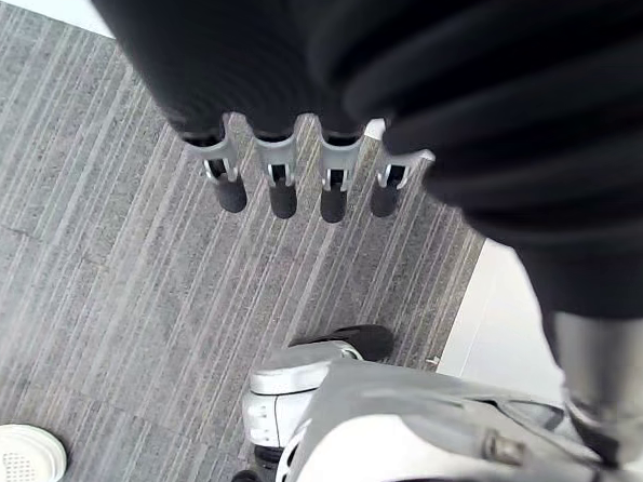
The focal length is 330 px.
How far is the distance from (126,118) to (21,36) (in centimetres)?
26.6

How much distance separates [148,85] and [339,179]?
0.384 ft

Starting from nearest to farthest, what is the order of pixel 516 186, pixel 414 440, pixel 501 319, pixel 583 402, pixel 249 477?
pixel 516 186
pixel 583 402
pixel 414 440
pixel 501 319
pixel 249 477

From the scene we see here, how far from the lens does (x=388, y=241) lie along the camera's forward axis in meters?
0.590

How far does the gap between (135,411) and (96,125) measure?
52.7cm

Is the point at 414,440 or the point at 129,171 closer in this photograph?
the point at 414,440

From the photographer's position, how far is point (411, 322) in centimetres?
57.7

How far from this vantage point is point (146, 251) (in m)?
0.609

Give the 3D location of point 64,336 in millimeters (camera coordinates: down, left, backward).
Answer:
(175, 469, -608)

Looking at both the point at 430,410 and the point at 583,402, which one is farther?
the point at 430,410

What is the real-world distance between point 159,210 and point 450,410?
1.994 ft

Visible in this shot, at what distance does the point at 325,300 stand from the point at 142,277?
1.110 feet

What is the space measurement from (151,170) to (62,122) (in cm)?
19.0

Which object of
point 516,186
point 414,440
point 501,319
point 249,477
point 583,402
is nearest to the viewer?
point 516,186

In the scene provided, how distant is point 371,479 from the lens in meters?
0.122

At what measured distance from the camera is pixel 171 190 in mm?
613

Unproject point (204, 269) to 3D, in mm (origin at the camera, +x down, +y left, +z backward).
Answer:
(52, 211, -603)

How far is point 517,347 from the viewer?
0.382m

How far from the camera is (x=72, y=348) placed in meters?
0.606

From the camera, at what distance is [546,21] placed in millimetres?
46

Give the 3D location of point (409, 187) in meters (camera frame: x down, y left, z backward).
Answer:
(-0.098, -0.162, -0.595)

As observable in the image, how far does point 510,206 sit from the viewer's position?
2.54 inches

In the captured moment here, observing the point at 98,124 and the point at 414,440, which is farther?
the point at 98,124
